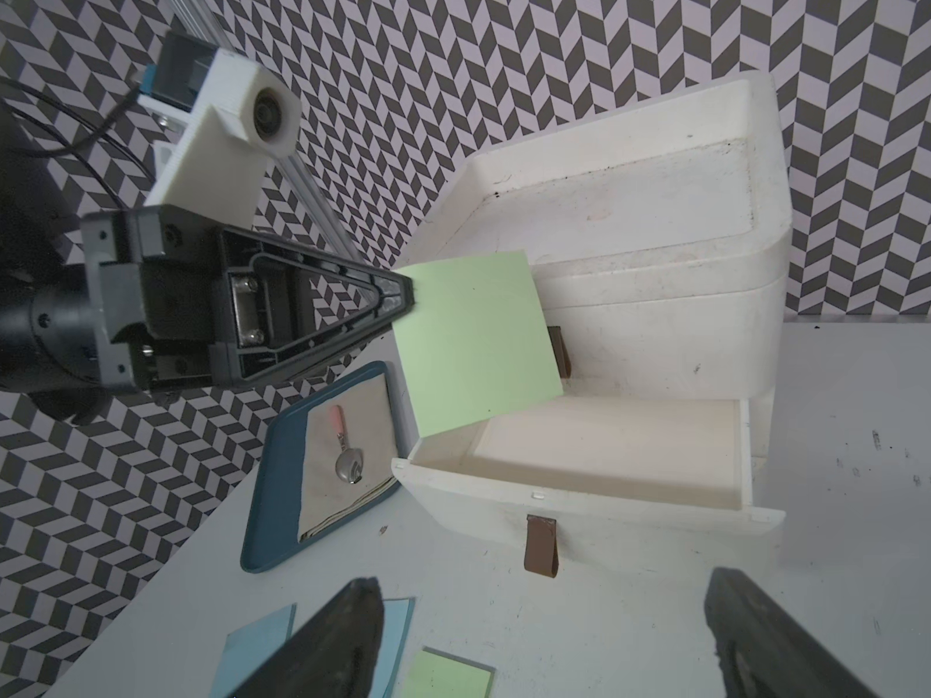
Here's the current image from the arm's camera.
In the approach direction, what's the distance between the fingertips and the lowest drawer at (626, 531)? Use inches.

3.9 inches or so.

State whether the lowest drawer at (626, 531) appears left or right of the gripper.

Right, that's it.

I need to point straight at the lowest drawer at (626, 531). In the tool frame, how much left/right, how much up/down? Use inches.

You'd move 2.3 inches to the right and 3.6 inches down.

